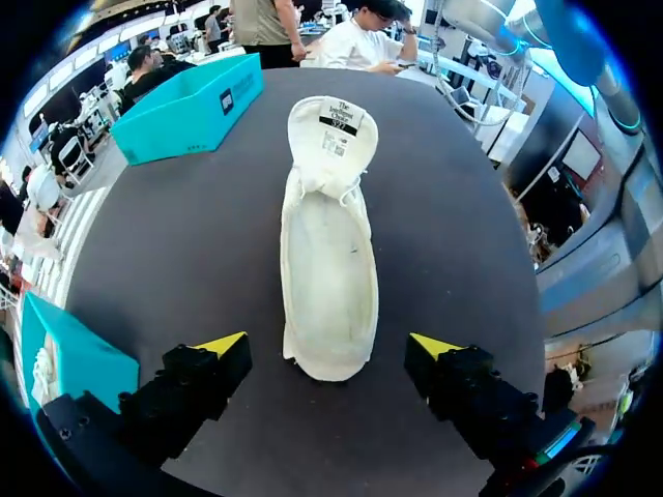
Give the depth of the surface at (479,133) relative to the camera.
1426mm
Which is the more faraway one, the surface at (180,111) or the surface at (459,126)?
the surface at (459,126)
Kindly provide the distance between the surface at (459,126) and the surface at (479,133).
1543mm
How far back from the lens is the surface at (469,172)?
382mm
the camera and the surface at (266,360) less than 120mm apart?
no
